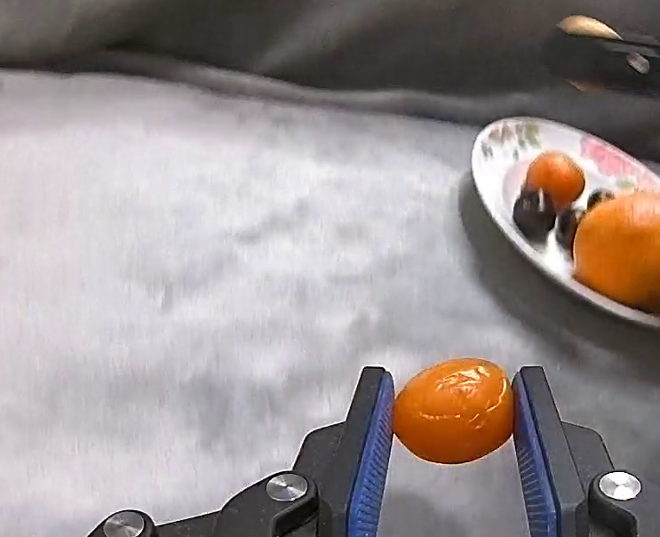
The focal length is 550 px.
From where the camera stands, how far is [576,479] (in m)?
0.076

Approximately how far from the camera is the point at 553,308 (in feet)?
0.845

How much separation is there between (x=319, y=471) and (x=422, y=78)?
32.6cm

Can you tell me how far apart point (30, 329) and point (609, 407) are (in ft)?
0.794

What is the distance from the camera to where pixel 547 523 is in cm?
7.0

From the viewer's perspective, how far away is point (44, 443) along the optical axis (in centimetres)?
15.5

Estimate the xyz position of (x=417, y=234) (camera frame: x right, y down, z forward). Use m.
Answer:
(0.044, -0.017, 0.275)

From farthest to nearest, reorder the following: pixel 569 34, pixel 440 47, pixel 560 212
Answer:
pixel 440 47 → pixel 560 212 → pixel 569 34

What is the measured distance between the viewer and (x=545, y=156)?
30.7 cm

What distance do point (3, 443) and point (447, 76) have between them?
0.344 metres

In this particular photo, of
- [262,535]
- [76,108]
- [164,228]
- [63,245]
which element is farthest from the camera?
[76,108]

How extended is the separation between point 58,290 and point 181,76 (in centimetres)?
18.0

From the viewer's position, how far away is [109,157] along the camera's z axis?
25.8 centimetres

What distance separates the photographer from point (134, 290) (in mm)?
209

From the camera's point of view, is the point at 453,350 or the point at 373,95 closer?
the point at 453,350

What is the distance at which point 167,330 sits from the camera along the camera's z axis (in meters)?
0.201

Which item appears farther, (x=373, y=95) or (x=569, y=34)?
(x=373, y=95)

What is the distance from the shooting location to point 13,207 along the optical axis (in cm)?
21.9

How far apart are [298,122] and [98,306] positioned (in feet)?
0.578

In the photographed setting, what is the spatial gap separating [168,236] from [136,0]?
14.9cm

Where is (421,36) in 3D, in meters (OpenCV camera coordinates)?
(0.055, -0.152, 0.332)

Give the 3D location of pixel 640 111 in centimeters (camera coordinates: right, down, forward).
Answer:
(26.4, -13.7, 40.2)

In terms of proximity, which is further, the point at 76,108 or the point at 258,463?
the point at 76,108
